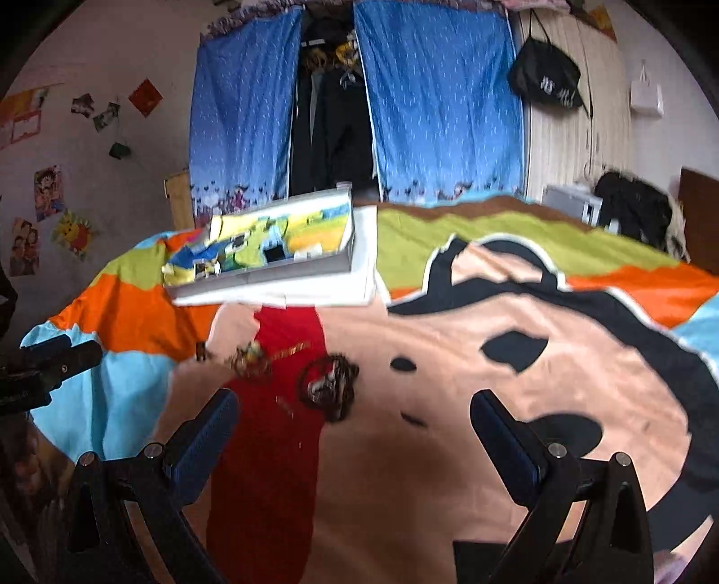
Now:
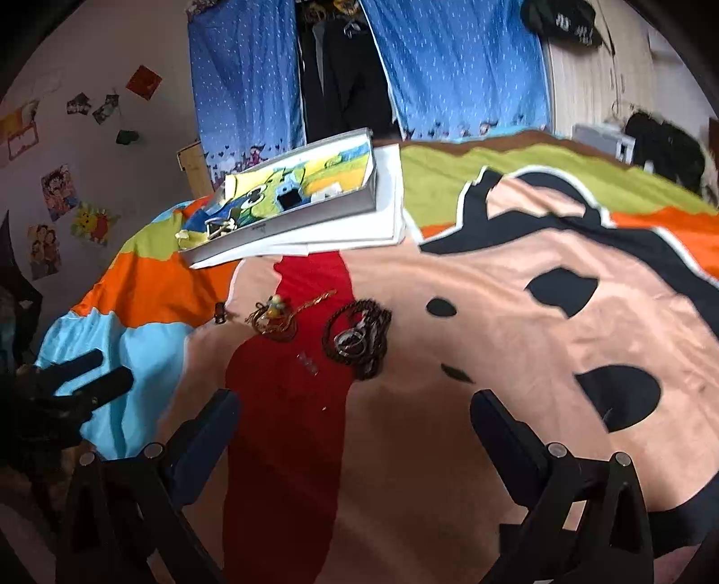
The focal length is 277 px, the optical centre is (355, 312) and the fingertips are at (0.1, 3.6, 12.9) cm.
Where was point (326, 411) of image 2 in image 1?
[301, 447]
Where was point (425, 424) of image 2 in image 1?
[388, 461]
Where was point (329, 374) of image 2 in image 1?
[302, 416]
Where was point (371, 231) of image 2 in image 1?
[345, 291]
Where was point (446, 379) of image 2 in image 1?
[406, 425]
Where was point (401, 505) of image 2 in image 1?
[369, 527]
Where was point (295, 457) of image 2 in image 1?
[274, 485]
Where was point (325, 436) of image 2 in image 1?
[300, 468]
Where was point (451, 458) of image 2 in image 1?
[410, 489]
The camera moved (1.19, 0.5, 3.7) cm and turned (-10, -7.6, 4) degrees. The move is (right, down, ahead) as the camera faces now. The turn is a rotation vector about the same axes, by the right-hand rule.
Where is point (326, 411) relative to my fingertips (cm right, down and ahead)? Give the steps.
Match in image 1: (301, 447)
Lens distortion: too large to triangulate
Depth by eye: about 19.3 cm
Right of the camera: about -2.1 cm
Down from the camera: about 7.2 cm
Offset = (right, down, depth) - fingertips = (-2.1, 7.2, 19.3) - (0.1, 3.6, 12.9) = (-2.2, 3.6, 6.4) cm
Between the fingers? no
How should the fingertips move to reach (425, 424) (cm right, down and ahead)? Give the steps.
Match in image 1: (388, 461)
Lens distortion: too large to triangulate
Depth by eye: about 16.5 cm
Right of the camera: about 4.6 cm
Down from the camera: about 7.2 cm
Offset = (right, down, depth) - fingertips = (4.6, 7.2, 16.5) - (0.1, 3.6, 12.9) = (4.5, 3.6, 3.6) cm
Between the fingers? no
